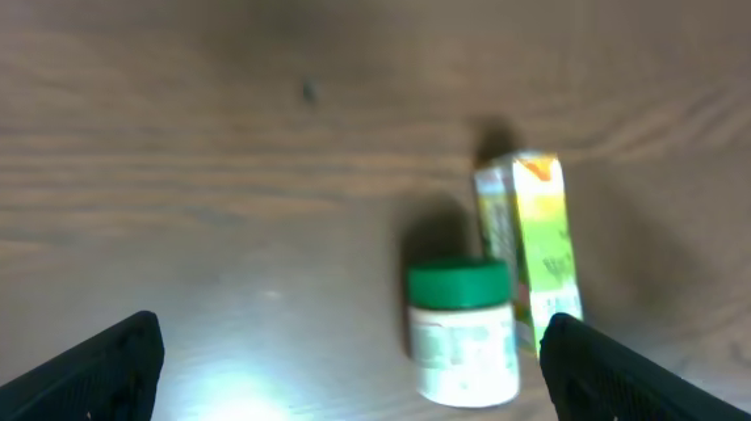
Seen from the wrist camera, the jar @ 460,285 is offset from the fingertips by 69mm right.
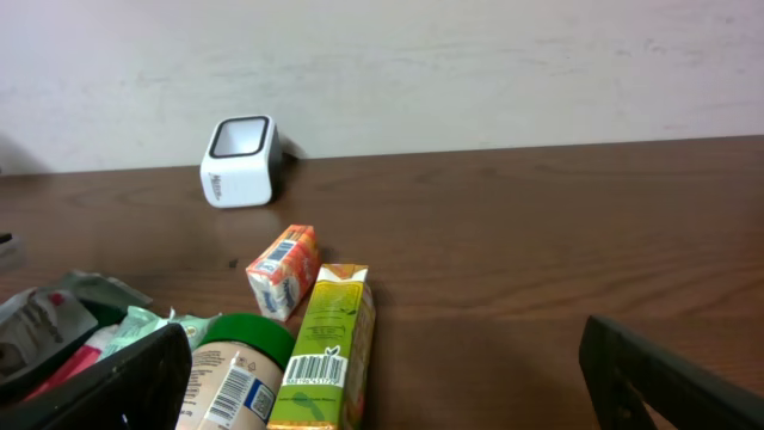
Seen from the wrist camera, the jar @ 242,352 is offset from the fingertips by 79mm left.
